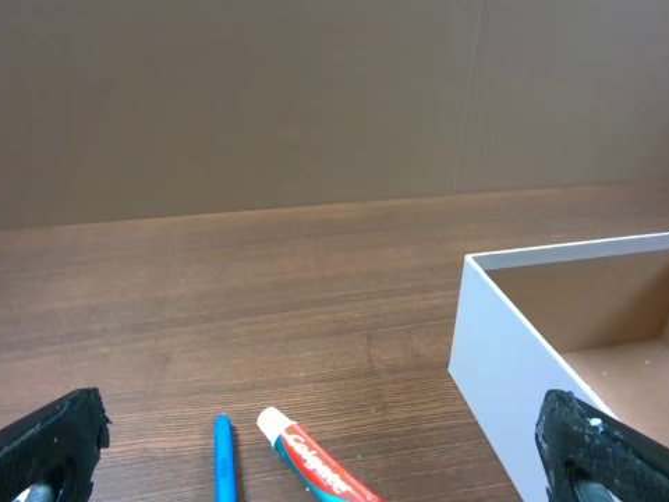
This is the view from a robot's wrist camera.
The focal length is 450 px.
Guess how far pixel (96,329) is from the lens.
397 millimetres
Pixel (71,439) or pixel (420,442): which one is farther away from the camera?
Pixel (420,442)
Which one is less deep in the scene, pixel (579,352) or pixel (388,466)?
Pixel (388,466)
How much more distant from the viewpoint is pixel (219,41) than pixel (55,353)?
142 millimetres
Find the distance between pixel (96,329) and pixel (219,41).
340 millimetres
